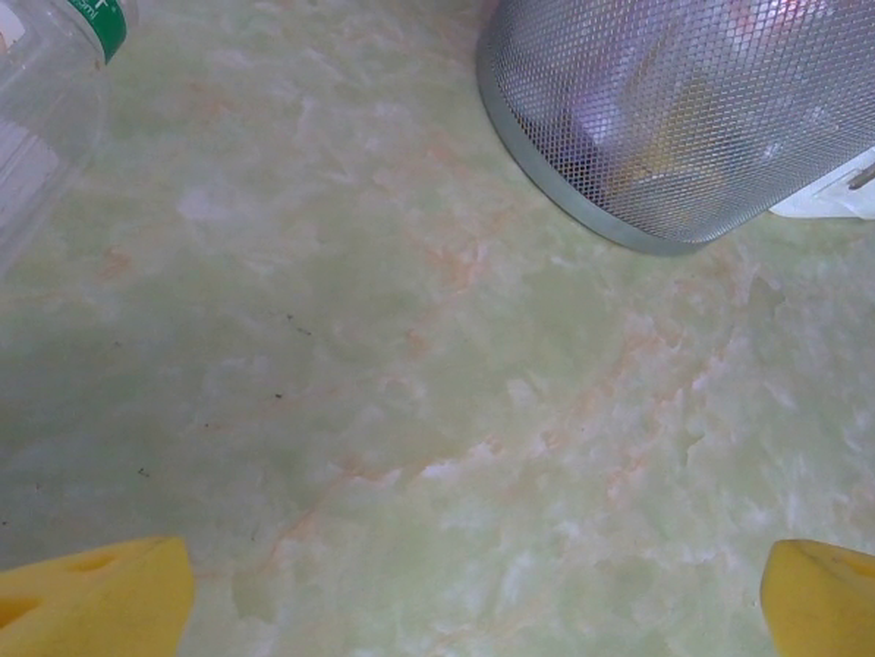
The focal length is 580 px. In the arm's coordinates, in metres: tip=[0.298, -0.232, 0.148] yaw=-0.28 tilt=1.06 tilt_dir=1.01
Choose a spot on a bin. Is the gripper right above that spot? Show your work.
Bin: pixel (689, 118)
Going straight down, the gripper lands at: (309, 594)
Gap right in the picture ~ 0.128 m
Gap up in the picture ~ 0.206 m
Picture right, in the arm's axes = (cos(yaw), sin(yaw)) = (cos(-0.28), sin(-0.28)) = (0.961, -0.276)
Picture up, in the arm's axes = (-sin(yaw), cos(yaw)) = (0.276, 0.961)
Move = gap right * picture right + gap up * picture up = 0.128 * (0.961, -0.276) + 0.206 * (0.276, 0.961) = (0.180, 0.163) m
Target = tip + move = (0.298, -0.232) + (0.180, 0.163) = (0.478, -0.069) m
Length of the move = sqrt(0.180**2 + 0.163**2) = 0.243 m
Lined up (within 0.02 m)? 0.243 >= 0.02, so no
